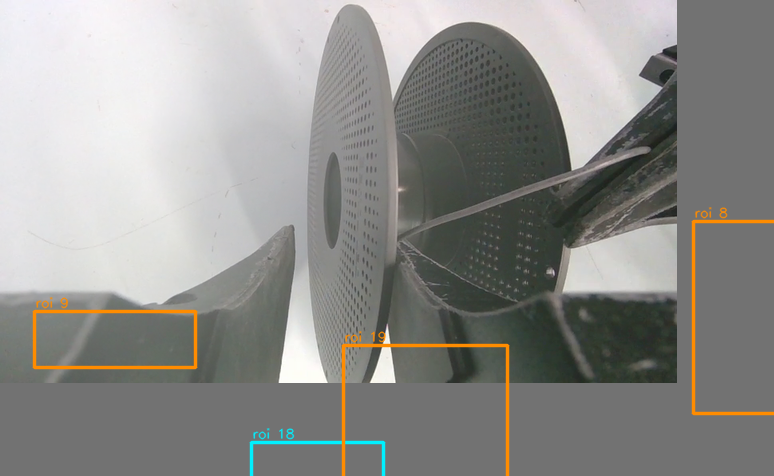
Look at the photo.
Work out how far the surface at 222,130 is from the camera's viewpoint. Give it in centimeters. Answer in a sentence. In camera coordinates, the surface at 222,130 has a depth of 29.7cm.
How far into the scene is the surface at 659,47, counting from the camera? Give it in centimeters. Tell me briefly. The surface at 659,47 is at a depth of 44.9cm.
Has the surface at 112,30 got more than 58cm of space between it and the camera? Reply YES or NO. NO
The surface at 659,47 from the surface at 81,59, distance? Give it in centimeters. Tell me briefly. The surface at 659,47 and the surface at 81,59 are 66.2cm apart.
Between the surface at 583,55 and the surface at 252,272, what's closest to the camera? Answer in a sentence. Comparing how far the surface at 583,55 and the surface at 252,272 are from the camera, the nearer is the surface at 252,272.
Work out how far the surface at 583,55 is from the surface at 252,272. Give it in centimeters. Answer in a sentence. The vector from the surface at 583,55 to the surface at 252,272 has a length of 49.1cm.
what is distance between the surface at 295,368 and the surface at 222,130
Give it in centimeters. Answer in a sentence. In the real scene, the surface at 295,368 and the surface at 222,130 are separated by 20.3cm, point to point.
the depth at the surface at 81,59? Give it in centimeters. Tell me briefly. The scene depth at the surface at 81,59 is 28.7cm.
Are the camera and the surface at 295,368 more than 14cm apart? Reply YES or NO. YES
